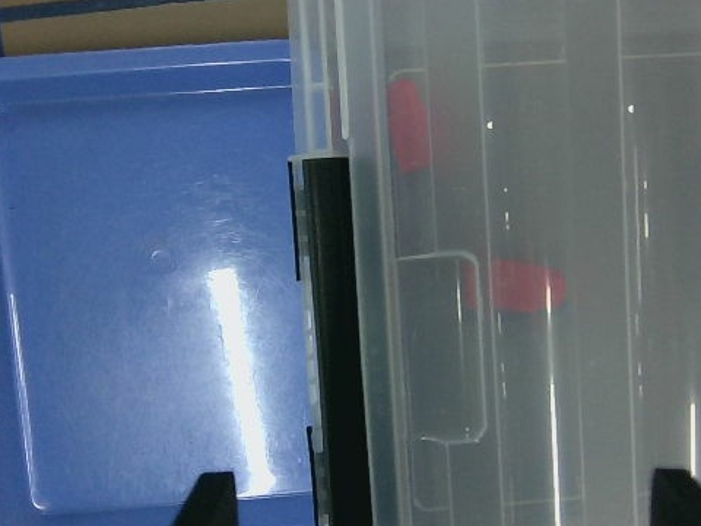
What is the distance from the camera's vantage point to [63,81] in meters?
0.440

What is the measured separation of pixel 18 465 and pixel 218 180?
241 mm

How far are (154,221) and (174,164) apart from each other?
4.1cm

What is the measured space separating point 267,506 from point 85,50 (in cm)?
33.7

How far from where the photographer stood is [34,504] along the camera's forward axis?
49.5 centimetres

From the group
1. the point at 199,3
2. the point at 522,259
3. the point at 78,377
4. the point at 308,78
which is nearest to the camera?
the point at 308,78

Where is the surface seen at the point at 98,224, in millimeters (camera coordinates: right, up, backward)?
(-170, 27, -471)

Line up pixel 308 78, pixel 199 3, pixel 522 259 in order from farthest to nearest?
pixel 199 3 → pixel 522 259 → pixel 308 78

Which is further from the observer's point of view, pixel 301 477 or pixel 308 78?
pixel 301 477

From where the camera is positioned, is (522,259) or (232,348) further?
(232,348)

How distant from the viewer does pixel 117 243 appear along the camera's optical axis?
1.547ft

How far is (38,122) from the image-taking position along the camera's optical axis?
464mm

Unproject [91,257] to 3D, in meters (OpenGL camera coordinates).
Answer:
(-0.176, 0.004, -0.474)

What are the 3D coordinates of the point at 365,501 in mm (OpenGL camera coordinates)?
(7, -107, -308)

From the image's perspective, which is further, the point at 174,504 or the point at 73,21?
the point at 174,504

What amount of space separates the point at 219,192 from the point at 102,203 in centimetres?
7.9

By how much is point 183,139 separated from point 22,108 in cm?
10.8

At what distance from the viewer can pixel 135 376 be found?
1.583 feet

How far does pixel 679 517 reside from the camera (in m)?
0.129

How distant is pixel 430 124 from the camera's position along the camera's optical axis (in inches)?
11.76

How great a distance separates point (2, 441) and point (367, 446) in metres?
0.299

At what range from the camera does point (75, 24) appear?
0.460 meters

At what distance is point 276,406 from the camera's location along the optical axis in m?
0.482
